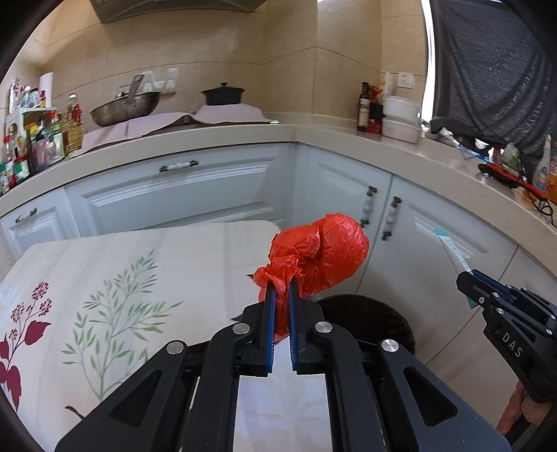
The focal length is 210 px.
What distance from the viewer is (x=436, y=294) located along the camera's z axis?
399mm

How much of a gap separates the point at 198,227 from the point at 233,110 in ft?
1.775

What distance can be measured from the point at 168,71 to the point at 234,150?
0.644m

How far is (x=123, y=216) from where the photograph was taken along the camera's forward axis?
52.9cm

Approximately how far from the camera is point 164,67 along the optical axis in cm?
70.4

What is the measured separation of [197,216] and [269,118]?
0.695 metres

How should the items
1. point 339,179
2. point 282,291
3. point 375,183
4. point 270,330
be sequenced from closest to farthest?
1. point 270,330
2. point 282,291
3. point 375,183
4. point 339,179

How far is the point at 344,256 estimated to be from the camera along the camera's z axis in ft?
0.409

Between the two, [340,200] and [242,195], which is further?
[242,195]

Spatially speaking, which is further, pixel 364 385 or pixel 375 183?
pixel 375 183

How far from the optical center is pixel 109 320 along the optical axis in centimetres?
20.0

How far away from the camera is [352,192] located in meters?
0.580

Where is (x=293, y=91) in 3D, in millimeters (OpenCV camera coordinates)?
(58, -646, 818)

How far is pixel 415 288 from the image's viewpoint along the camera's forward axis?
1.492ft

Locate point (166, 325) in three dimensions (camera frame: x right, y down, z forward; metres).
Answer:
(-0.140, 0.113, 0.217)

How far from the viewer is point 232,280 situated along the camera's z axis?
295 millimetres

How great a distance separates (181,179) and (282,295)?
603 mm
